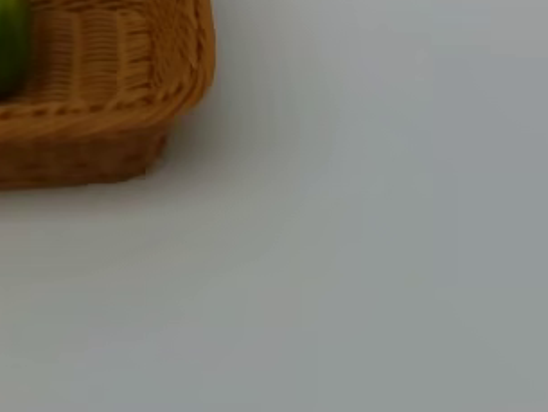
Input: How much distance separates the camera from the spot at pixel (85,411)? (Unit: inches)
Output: 17.3 inches.
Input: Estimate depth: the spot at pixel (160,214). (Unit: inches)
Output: 20.5 inches.
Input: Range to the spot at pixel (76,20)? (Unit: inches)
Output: 24.5 inches.
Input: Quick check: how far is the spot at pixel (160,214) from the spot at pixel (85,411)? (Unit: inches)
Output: 4.6 inches.
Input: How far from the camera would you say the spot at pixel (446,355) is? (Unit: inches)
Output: 18.0 inches.
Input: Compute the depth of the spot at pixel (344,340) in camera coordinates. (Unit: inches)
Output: 18.3 inches.
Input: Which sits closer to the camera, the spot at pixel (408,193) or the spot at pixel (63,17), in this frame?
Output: The spot at pixel (408,193).
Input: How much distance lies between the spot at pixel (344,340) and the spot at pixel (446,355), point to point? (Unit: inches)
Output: 1.7 inches.
